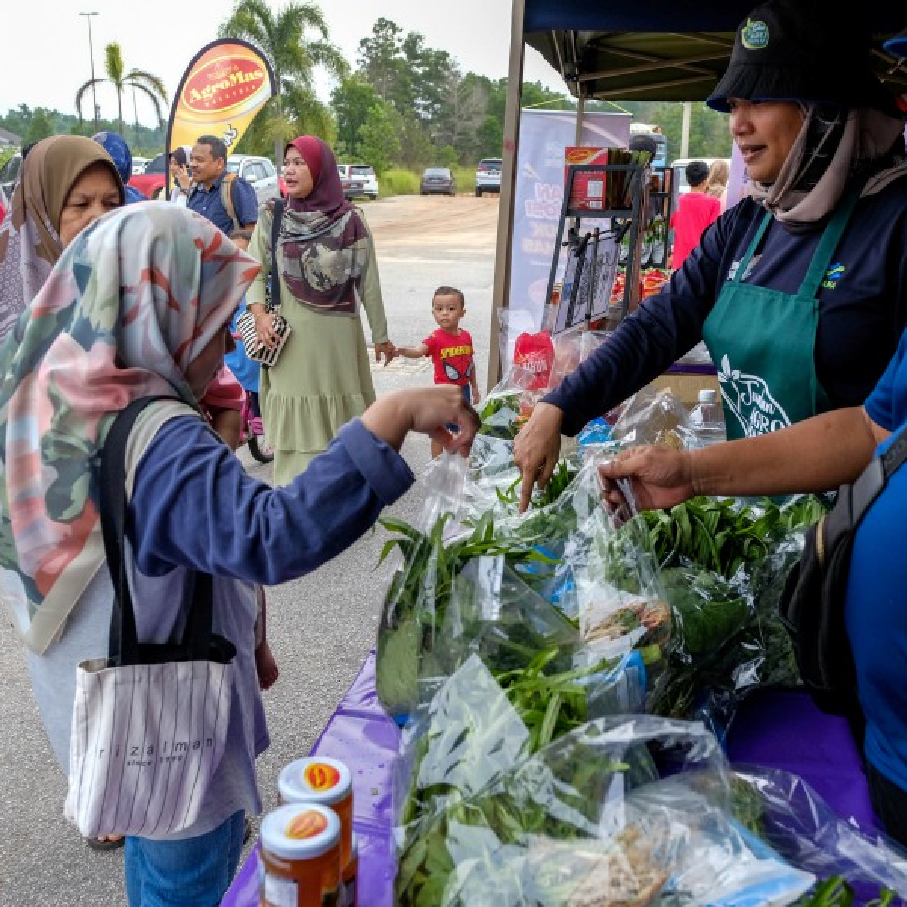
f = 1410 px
Input: If I'm looking through this camera, how far away is the jar with orange lid at x=322, y=791, in centimeters? Return JSON.
Output: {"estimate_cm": 157}
Input: Say how far the jar with orange lid at x=322, y=791 is from the handbag at x=147, y=697. (in centimeters) Return JSON.
Output: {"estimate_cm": 48}
Input: Work out how far the plastic bag of greens at x=417, y=585 is from the camera's viewpoint. (in centimeters) Return JSON.
Output: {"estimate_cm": 194}
Input: If I'm looking through this camera, how far away is the spot at pixel x=703, y=703, in centimeters? Return JSON.
Output: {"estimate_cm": 201}
